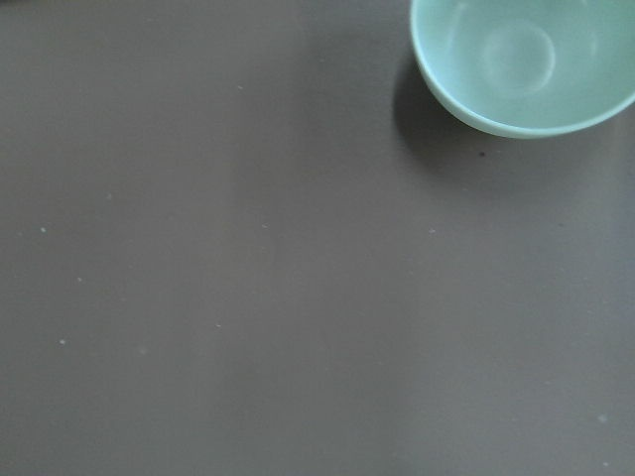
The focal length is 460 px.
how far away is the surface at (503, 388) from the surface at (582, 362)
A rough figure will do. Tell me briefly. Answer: I get 5cm.
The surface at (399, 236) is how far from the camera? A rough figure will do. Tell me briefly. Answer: Looks like 29cm.
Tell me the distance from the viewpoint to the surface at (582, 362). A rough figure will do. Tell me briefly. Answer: Close to 27cm.
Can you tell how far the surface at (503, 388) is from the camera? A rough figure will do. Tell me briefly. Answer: About 28cm.
